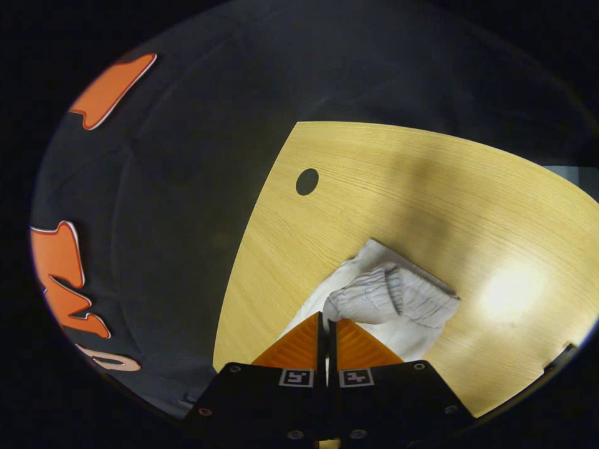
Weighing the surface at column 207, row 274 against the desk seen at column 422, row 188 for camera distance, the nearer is the desk seen at column 422, row 188.
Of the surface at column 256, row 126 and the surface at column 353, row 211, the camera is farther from the surface at column 256, row 126.
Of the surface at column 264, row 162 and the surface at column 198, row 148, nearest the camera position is the surface at column 198, row 148.
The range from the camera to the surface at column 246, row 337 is three hundred ninety-one millimetres.
